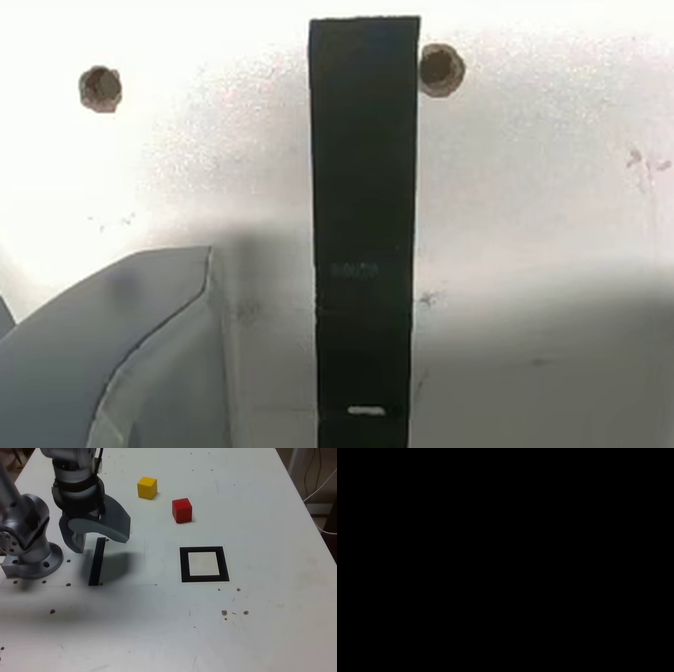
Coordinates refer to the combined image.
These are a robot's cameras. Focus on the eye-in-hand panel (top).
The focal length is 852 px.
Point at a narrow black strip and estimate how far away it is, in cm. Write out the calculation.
Pixel: (363, 288)
Edges: (316, 305), (412, 305)
Apparent span = 412 - 316 = 96 px
Real span ~ 2.0 cm
Depth = focal length * real span / apparent span = 852 * 2.0 / 96 = 17.8 cm
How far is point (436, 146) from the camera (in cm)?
16.1
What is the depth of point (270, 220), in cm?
17.1
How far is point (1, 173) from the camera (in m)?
0.17
